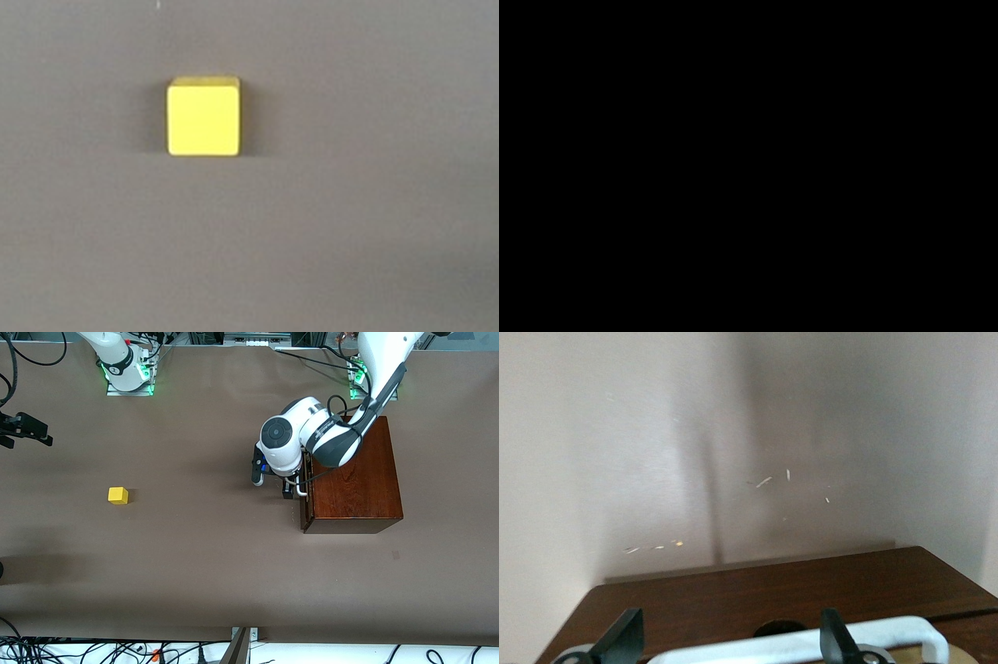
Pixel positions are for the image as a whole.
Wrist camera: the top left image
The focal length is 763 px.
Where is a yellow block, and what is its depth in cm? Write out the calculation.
Location: (201, 114)
Endpoints: (204, 77), (204, 156)
Apparent size = 156 - 77 = 79 px
Physical size ≈ 5.5 cm
Distance = focal length · physical size / apparent size = 763 · 5.5 / 79 = 53.1 cm
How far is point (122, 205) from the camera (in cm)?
60.3
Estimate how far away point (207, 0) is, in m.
0.564
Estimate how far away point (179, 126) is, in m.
0.537
